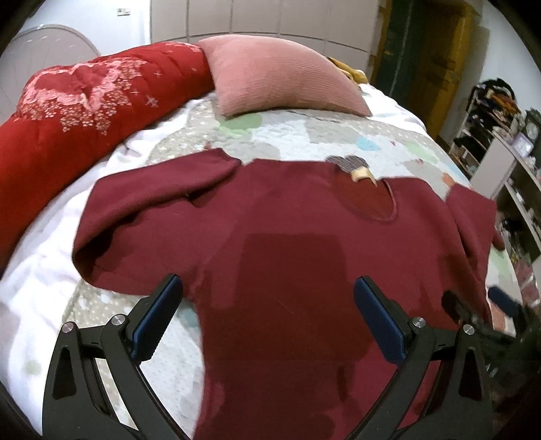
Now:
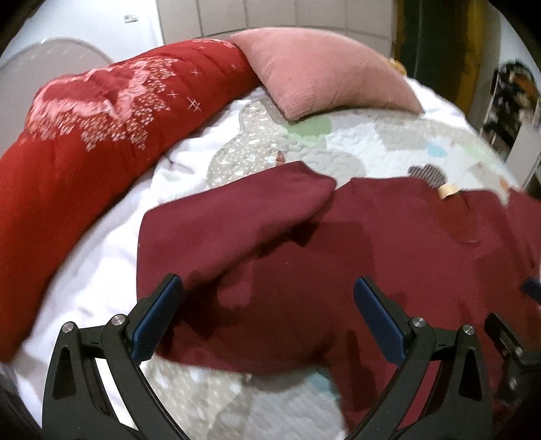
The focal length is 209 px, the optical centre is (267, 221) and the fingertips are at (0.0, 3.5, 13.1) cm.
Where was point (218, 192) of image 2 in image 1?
[150, 168]
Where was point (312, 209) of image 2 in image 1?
[211, 180]
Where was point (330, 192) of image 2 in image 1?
[231, 169]
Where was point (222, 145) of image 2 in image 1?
[166, 135]
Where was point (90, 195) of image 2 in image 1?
[60, 168]
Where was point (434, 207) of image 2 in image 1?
[343, 188]
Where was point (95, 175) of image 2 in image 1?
[66, 152]
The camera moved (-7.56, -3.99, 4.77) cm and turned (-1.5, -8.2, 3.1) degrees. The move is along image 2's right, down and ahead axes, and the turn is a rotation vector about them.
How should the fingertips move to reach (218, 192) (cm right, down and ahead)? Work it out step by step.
In image 1: (150, 168)
Lens distortion: too large to triangulate
Depth ≈ 21.5 cm
Right of the camera ≈ -5.2 cm
Down from the camera ≈ -3.1 cm
From the fingertips = (right, down, depth) - fingertips = (-5.2, -3.1, 21.5) - (0.0, 3.5, 13.1) = (-5.2, -6.6, 8.4) cm
Would closing now pinch that exact spot? no
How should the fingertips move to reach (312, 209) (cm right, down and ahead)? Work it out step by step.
In image 1: (211, 180)
Lens distortion: small
With the camera's turn undone = (211, 180) rotated by (1.5, 8.2, -3.1) degrees = (240, 178)
Shift in x = 240 - 312 = -72 px
Pixels from centre = 240 - 267 = -27 px
Depth = (focal length × move right - pixels from centre × move ahead) / shift = (209 × (-7.56) - (-27) × 4.77) / (-72) = (-1580.04 - (-128.79)) / (-72) = -1451.25 / (-72) = 20.2 cm
Right of the camera = (x - centre x) × depth / focal length = (312 - 267) × 20.2 / 209 = 4.3 cm
Down from the camera = (y - centre y) × depth / focal length = (209 - 221) × 20.2 / 209 = -1.2 cm
From the fingertips = (right, down, depth) - fingertips = (4.3, -1.2, 20.2) - (0.0, 3.5, 13.1) = (4.3, -4.7, 7.1) cm
Would closing now pinch that exact spot? no
